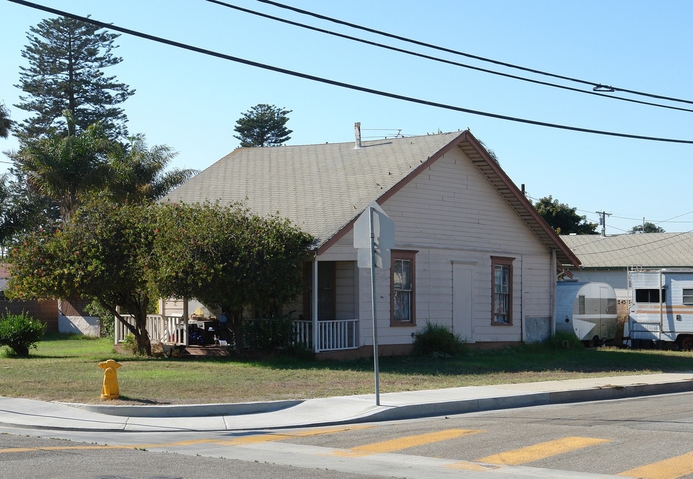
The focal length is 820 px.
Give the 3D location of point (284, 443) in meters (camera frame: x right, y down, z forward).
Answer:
(-0.81, 2.67, 10.78)

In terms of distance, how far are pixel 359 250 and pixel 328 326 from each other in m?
7.81

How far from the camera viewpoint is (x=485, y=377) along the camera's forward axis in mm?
18125

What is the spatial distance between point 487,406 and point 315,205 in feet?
33.4

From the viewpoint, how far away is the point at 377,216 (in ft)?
45.0

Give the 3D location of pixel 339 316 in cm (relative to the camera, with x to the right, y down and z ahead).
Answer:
(-20, 208, 2231)

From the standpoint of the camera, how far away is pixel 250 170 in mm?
27266

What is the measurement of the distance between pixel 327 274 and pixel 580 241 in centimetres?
3376

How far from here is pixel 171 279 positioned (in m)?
19.2

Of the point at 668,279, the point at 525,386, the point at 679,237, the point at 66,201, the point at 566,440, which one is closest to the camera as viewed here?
the point at 566,440

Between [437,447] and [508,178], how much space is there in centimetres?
1653

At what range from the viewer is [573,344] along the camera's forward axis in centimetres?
2788

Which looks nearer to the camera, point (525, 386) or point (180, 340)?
point (525, 386)

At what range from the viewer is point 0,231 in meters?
32.9

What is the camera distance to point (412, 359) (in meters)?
21.9

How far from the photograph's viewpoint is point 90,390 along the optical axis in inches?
588

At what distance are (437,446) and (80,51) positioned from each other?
56.4 meters

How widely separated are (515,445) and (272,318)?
1126 centimetres

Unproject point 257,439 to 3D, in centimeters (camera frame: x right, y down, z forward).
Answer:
(-121, 270, 1114)

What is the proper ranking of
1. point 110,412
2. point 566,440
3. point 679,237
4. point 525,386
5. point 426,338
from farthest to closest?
point 679,237 > point 426,338 > point 525,386 > point 110,412 > point 566,440

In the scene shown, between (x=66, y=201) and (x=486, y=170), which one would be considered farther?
(x=66, y=201)

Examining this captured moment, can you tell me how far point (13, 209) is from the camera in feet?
109

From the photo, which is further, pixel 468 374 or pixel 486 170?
pixel 486 170
